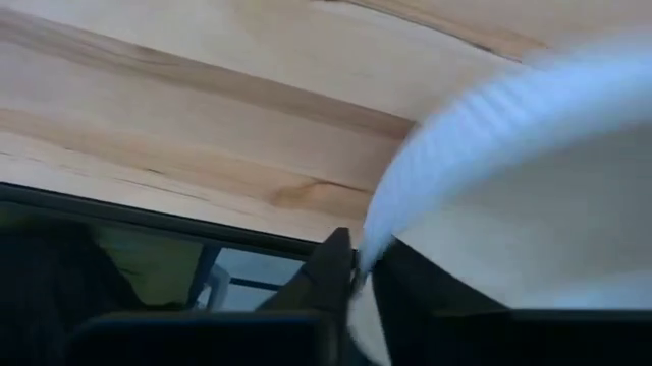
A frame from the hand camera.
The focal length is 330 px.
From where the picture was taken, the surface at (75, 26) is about 0.125 m away.
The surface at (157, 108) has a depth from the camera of 0.150 m.
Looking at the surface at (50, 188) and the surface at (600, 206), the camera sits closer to the surface at (600, 206).
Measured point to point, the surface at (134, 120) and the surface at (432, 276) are 0.150 m apart.
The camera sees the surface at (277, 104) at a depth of 0.148 m.
